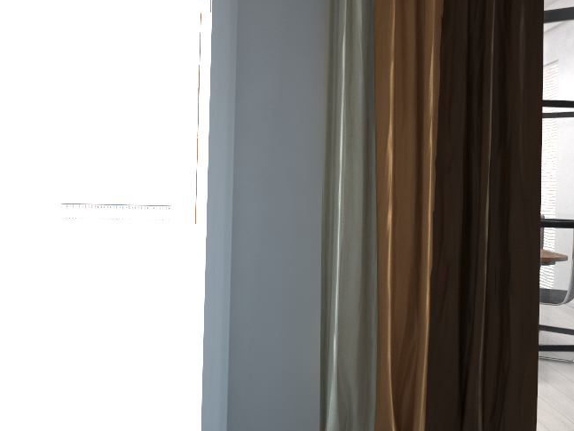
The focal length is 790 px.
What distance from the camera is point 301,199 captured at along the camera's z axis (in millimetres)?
3036

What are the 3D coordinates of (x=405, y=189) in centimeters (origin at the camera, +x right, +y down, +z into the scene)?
(45, -10, 297)

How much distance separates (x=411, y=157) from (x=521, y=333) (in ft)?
2.50

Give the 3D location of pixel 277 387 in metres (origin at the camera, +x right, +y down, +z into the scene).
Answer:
(-0.04, 0.66, 3.07)

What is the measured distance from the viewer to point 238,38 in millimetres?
3001

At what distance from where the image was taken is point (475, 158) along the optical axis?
298 cm

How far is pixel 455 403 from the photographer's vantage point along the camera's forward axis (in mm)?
2965

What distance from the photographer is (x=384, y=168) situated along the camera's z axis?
292 cm

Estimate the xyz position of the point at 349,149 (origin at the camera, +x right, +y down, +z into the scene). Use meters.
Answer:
(0.24, -0.25, 2.97)

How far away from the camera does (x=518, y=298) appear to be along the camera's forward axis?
288cm

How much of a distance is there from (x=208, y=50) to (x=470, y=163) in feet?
9.25

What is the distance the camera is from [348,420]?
3.04m

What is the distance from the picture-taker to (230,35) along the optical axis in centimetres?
238

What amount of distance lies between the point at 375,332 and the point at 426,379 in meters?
0.26

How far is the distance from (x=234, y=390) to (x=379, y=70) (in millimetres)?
1335

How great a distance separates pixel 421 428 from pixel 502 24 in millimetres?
1556

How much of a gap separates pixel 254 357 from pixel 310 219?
568 millimetres

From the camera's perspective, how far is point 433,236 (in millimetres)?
2980
